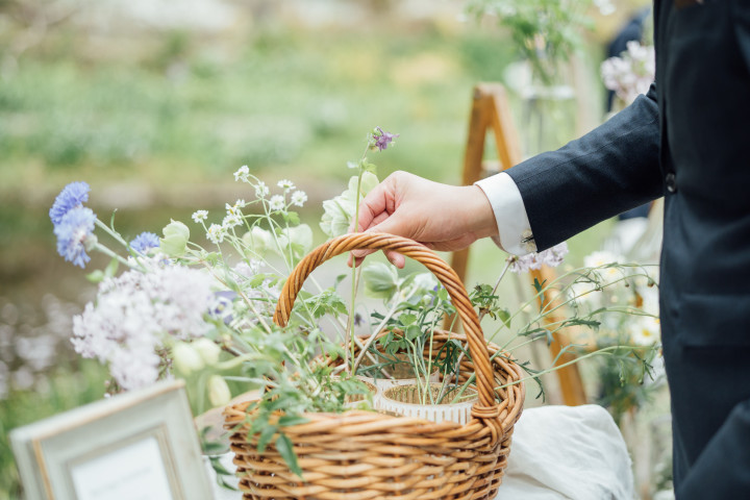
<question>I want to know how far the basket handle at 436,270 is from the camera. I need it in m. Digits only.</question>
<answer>0.916</answer>
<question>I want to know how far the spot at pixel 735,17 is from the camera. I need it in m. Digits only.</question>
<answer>0.820</answer>
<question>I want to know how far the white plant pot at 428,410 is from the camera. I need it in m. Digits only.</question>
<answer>0.943</answer>
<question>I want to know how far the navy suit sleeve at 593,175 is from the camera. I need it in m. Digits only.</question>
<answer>1.086</answer>
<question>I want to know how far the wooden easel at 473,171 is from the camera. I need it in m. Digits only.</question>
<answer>1.768</answer>
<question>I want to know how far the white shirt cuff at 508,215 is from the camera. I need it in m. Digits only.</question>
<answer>1.098</answer>
